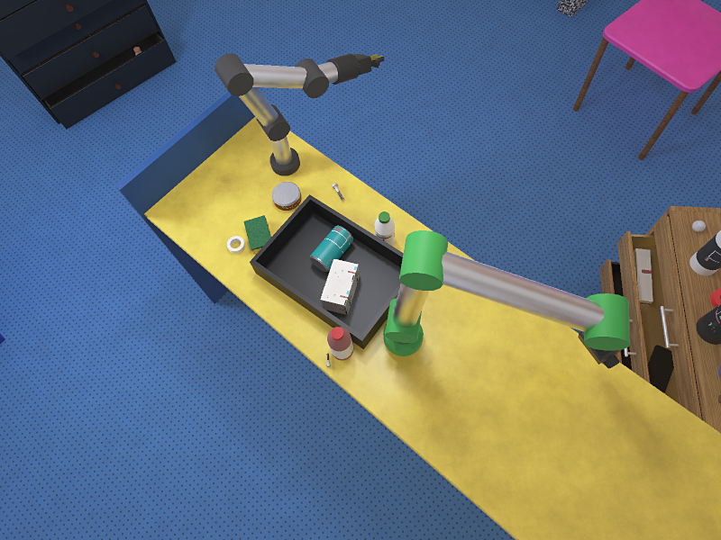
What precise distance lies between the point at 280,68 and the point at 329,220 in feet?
1.443

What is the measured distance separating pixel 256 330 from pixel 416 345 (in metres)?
1.032

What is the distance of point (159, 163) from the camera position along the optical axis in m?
1.586

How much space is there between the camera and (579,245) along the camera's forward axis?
2.336 meters

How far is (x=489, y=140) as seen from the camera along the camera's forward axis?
2587 millimetres

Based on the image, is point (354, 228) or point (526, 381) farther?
point (354, 228)

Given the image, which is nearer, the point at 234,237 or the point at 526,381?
the point at 526,381

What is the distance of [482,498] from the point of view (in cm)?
127.9

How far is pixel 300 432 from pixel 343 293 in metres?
0.872

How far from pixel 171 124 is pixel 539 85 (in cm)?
182.6

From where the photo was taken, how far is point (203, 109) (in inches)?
109.14

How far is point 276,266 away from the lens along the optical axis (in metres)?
1.557

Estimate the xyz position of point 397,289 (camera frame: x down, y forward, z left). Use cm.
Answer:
(5.0, 142.8, -9.7)

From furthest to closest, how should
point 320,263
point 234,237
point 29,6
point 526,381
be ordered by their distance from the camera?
point 29,6, point 234,237, point 320,263, point 526,381

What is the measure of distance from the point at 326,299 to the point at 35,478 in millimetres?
1481

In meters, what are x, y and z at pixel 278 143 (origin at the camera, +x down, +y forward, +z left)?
(-0.360, 1.570, 0.232)

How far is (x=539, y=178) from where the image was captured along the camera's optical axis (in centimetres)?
248.5

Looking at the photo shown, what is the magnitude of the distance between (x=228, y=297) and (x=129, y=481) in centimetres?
78.6

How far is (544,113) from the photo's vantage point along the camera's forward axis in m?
2.634

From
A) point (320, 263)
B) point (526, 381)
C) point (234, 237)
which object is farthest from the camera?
point (234, 237)

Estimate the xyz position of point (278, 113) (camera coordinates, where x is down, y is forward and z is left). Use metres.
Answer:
(-0.427, 1.507, 0.223)

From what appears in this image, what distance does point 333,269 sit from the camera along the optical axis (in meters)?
1.463
